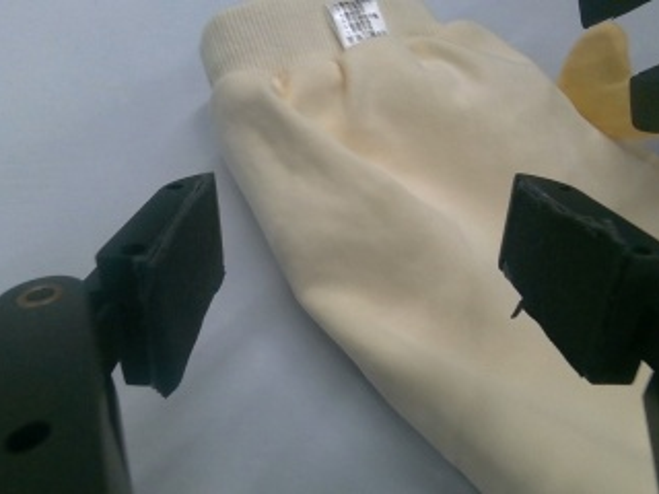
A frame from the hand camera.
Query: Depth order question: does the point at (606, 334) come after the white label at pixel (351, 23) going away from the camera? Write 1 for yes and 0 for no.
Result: 0
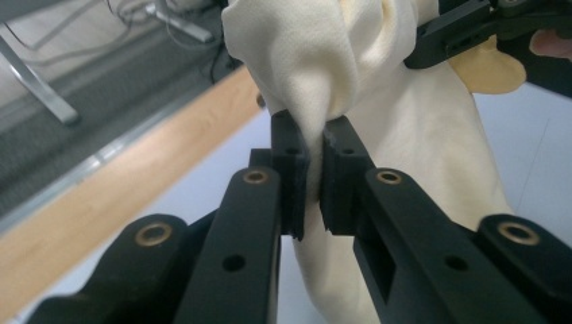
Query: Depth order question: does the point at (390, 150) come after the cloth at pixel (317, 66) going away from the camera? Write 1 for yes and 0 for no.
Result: 1
